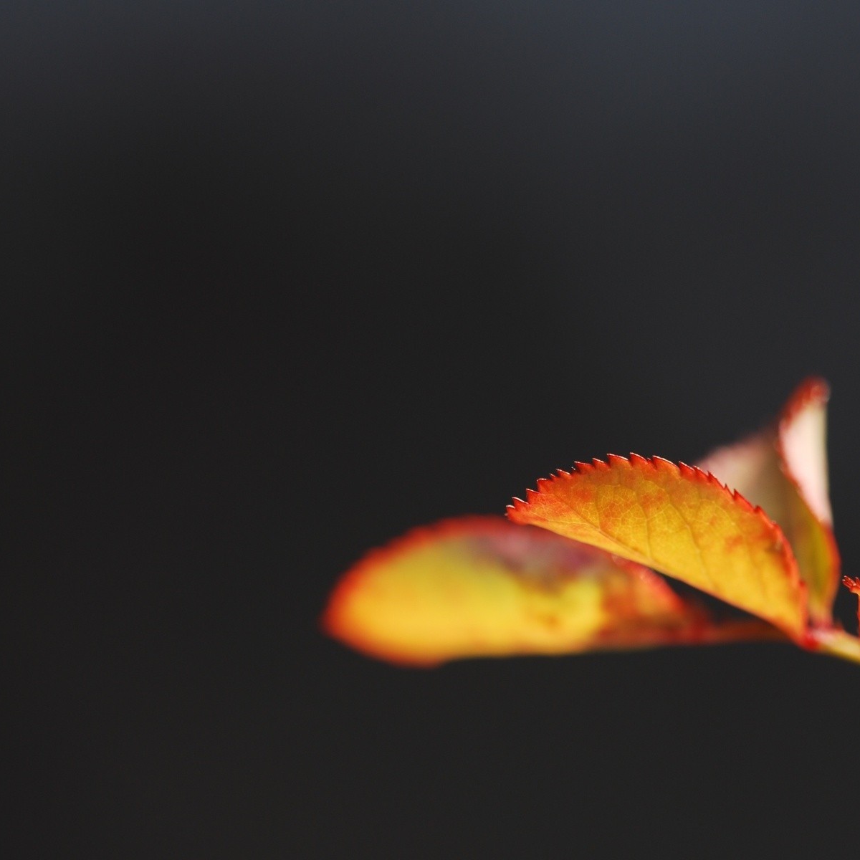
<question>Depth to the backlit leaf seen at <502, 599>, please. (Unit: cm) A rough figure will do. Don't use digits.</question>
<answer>Thirteen centimetres</answer>
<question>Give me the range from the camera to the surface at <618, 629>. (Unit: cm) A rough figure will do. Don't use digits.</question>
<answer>Thirteen centimetres</answer>
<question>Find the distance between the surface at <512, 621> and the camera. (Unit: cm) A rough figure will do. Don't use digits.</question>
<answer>Thirteen centimetres</answer>
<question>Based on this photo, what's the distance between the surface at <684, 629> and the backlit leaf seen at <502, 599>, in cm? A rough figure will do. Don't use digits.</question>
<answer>Two centimetres</answer>
